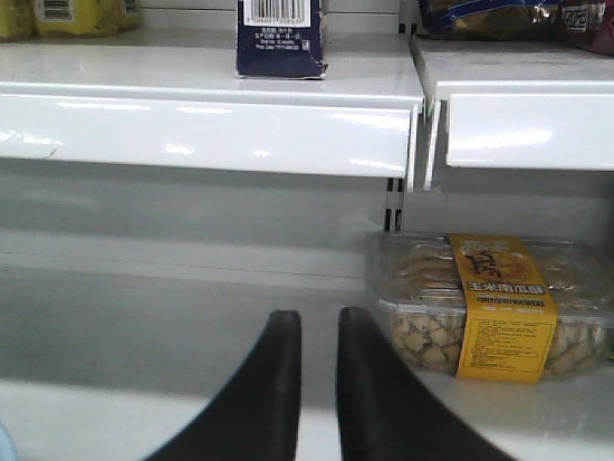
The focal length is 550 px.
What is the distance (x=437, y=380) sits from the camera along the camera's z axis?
518 millimetres

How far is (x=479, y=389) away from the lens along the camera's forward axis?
1.659 ft

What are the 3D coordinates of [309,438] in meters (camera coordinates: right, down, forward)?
(0.003, 0.170, 0.461)

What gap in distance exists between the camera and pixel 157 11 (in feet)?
1.853

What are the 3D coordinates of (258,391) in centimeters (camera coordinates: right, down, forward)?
(-0.7, 2.4, 8.5)

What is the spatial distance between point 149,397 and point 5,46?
1.021ft

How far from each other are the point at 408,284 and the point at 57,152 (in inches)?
13.54

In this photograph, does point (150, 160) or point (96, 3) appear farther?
point (96, 3)

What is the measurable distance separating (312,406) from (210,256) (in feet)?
0.834

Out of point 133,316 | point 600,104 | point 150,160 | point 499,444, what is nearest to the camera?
point 600,104

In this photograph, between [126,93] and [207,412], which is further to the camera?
[126,93]

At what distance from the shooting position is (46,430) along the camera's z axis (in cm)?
47.3

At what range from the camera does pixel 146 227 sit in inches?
26.59

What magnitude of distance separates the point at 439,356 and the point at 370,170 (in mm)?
330

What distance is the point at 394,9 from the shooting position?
53.5 centimetres

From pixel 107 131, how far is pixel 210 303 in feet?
1.385

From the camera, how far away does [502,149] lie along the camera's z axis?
21.5cm

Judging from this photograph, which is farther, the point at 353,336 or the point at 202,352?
the point at 202,352

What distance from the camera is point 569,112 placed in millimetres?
210

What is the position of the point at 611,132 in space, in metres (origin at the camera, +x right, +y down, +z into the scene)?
(0.115, -0.037, 0.208)

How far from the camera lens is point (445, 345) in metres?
0.504

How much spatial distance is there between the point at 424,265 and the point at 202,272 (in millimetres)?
285

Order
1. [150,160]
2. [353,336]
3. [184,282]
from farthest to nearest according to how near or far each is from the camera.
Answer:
[184,282] > [150,160] > [353,336]
